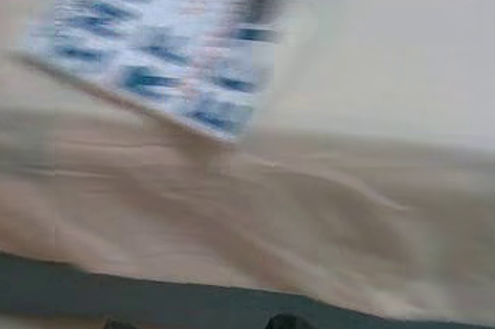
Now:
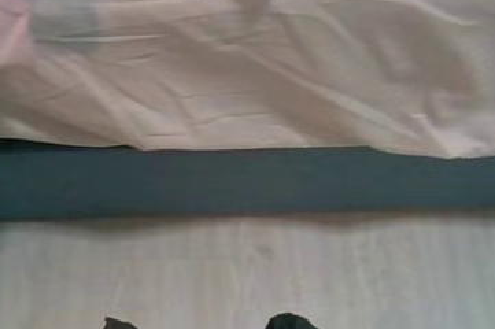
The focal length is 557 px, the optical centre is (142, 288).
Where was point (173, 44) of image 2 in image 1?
[123, 186]
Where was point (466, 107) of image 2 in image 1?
[403, 276]
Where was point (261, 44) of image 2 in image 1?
[207, 197]
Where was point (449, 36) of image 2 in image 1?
[384, 215]
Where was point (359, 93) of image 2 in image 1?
[301, 251]
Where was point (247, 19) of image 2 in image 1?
[195, 175]
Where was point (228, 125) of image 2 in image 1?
[175, 261]
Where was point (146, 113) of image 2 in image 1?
[94, 240]
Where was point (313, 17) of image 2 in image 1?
[256, 181]
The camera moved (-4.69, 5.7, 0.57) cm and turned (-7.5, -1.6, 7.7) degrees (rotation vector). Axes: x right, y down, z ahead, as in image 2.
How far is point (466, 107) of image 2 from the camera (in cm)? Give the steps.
Same point in image 1: (403, 276)
Lens distortion: too large to triangulate
Depth by eye ≈ 53.8 cm
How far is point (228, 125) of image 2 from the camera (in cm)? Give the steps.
Same point in image 1: (175, 261)
Lens distortion: small
With the camera's turn undone = (175, 261) rotated by (7.5, 1.6, -7.7) degrees = (182, 182)
Disparity in y = 182 - 125 = 57 px
Pixels from centre = 182 - 288 = -106 px
Depth = (focal length * move down - pixels from centre * move ahead) / disparity = (557 * 5.7 - (-106) * 0.57) / 57 = (3174.9 - (-60.42)) / 57 = 3235.32 / 57 = 56.8 cm
